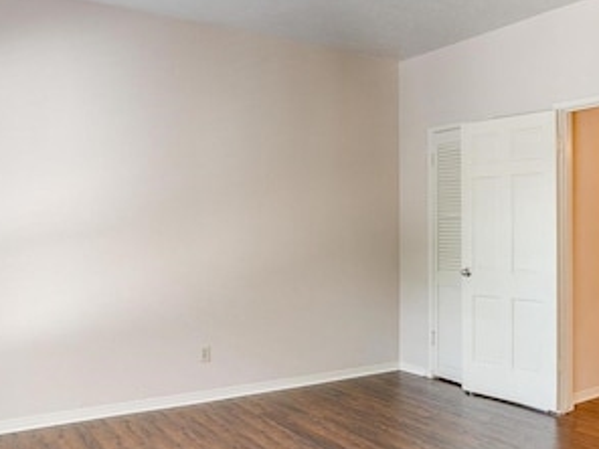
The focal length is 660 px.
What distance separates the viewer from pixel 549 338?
454cm

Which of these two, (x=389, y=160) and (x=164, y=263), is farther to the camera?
(x=389, y=160)

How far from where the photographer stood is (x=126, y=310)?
4825 millimetres

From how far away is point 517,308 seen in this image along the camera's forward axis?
480 cm

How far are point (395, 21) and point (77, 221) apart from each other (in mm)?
2680

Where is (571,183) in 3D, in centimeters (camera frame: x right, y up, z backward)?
(203, 31, -468)

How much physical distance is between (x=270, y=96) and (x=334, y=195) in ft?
3.30

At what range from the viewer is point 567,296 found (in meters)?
4.56

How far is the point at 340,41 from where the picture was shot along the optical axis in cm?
547

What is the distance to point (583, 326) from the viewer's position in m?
4.78

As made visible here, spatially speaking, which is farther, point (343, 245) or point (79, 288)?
point (343, 245)

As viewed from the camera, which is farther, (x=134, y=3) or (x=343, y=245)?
(x=343, y=245)

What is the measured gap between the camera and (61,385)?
4.63 meters

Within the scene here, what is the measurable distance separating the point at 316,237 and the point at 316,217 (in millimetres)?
173

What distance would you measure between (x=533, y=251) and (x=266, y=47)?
2.67m

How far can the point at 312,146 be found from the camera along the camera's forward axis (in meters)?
5.62

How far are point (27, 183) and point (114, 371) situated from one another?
141 cm

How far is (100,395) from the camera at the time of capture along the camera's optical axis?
4737 mm

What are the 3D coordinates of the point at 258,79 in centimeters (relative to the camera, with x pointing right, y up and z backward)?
(-31, 116, -538)

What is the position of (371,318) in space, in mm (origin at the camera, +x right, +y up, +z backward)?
(664, -854, -5893)

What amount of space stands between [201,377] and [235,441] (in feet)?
3.40
